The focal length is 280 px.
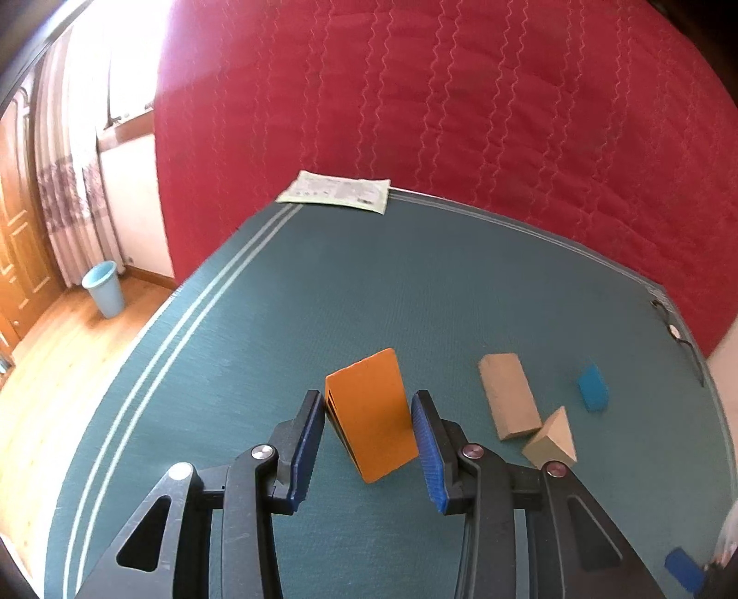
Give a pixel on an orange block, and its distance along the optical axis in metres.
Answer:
(371, 415), 0.109 metres

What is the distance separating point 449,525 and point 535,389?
11.9 centimetres

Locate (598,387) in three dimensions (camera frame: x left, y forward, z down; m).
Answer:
(-0.174, 0.162, 0.049)

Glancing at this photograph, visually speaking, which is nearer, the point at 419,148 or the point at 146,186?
the point at 419,148

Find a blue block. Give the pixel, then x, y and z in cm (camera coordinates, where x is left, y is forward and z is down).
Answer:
[593,387], at (-17.3, 16.7, 5.0)

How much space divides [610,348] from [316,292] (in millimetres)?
303

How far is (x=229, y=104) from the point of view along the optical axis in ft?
1.204

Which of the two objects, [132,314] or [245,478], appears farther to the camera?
[132,314]

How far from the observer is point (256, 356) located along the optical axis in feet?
0.589

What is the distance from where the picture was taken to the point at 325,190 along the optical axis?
0.365m

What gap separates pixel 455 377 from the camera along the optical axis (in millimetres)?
185

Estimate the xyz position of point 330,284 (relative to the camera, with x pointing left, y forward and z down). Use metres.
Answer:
(0.034, 0.238, -0.033)

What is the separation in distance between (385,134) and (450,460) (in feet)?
1.485

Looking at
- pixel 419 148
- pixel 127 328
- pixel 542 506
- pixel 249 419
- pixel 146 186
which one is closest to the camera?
pixel 542 506

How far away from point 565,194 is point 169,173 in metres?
0.826

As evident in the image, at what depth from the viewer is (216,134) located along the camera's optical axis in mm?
410

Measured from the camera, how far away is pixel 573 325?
0.779 ft

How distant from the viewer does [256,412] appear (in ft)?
0.501

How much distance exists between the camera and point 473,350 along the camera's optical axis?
0.203 meters

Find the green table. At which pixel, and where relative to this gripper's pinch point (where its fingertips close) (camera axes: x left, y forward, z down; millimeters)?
[323, 300], offset (37, 94, -53)
